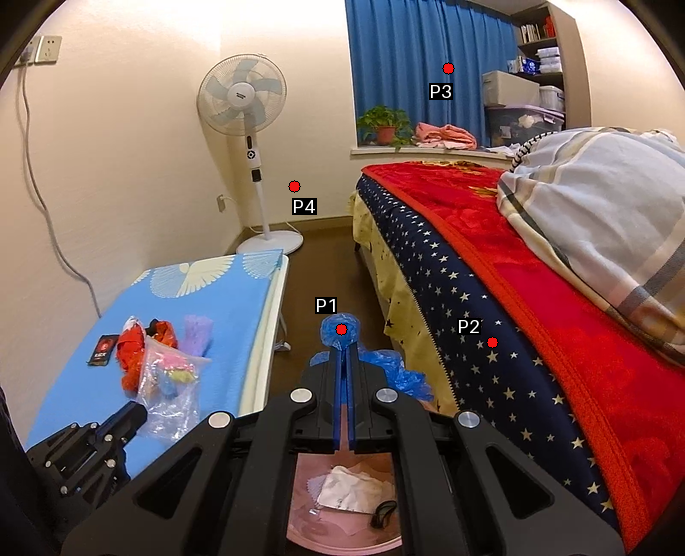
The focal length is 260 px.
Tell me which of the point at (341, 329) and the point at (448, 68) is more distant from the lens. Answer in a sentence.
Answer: For the point at (341, 329) versus the point at (448, 68), the deeper object is the point at (448, 68).
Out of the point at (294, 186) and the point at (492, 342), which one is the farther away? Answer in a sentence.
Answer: Ranking the point at (294, 186) and the point at (492, 342) by depth, the farther comes out as the point at (294, 186).
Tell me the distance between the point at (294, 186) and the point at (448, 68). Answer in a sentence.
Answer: The Euclidean distance from the point at (294, 186) to the point at (448, 68) measures 69.1 in.
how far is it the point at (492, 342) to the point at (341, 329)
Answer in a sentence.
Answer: Taking depth into account, the point at (492, 342) and the point at (341, 329) are 6.5 in apart.
